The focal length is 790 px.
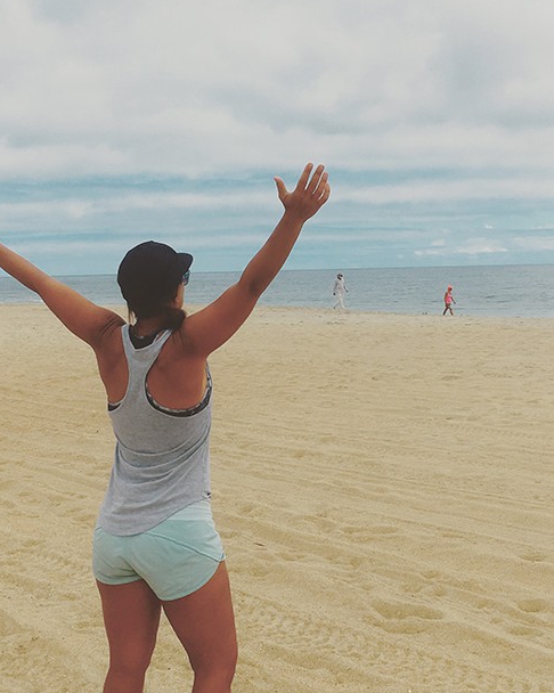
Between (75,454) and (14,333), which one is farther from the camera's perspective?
(14,333)

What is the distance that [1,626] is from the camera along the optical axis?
15.1 feet

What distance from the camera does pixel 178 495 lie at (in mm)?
2659

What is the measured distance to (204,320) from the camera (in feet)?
7.99

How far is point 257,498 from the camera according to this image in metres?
6.81

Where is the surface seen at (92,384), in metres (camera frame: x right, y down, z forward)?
(-3.06, 0.63, 13.14)

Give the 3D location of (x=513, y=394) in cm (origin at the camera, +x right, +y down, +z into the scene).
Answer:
(330, 68, 1096)

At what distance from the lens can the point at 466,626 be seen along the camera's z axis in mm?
4487

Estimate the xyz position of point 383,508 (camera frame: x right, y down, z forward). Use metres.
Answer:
(0.88, 1.33, 6.50)

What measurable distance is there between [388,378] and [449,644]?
8572 millimetres

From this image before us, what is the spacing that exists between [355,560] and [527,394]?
6237 millimetres

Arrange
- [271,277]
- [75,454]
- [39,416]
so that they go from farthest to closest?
[39,416] → [75,454] → [271,277]

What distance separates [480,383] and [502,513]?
589cm

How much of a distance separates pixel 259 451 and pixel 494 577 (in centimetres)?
362

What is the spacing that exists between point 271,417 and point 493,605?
5.52 metres

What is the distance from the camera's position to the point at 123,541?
8.68ft

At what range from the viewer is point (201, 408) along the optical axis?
8.70 feet

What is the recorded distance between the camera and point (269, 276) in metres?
2.45

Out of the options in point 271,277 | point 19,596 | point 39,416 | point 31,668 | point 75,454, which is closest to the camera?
point 271,277

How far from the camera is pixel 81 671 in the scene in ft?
13.6

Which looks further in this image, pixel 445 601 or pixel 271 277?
pixel 445 601

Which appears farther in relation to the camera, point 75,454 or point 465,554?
point 75,454

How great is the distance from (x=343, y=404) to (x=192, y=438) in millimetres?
8228
